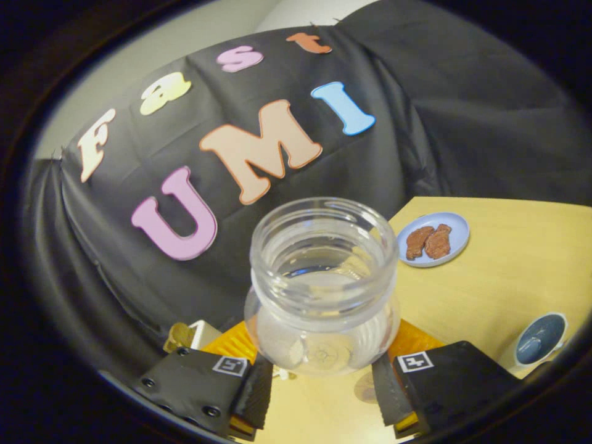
Give me the depth of the spot at (312,104). No need to be exact. Reply in plain English.
Roughly 25 inches.
Judging by depth only, is the spot at (464,283) nearer to the viewer than the spot at (355,170)? (yes/no)
Yes.
I need to know: is the spot at (214,262) over 42 inches from the camera? (yes/no)
No.
From the camera, how far is the spot at (264,82)? No need to be exact. Reply in plain English.
23 inches or so.
Range to the spot at (348,179)? No need to be exact. Reply in plain English.
About 28 inches from the camera.
What is the direct line distance between the spot at (271,153) and the spot at (355,170)? No need to be exact. Reply in plain English.
approx 12 inches
For the log: distance between the spot at (348,179) and the spot at (214,262)? No need to be exact. Reply in plain English.
Around 22 inches, point to point.
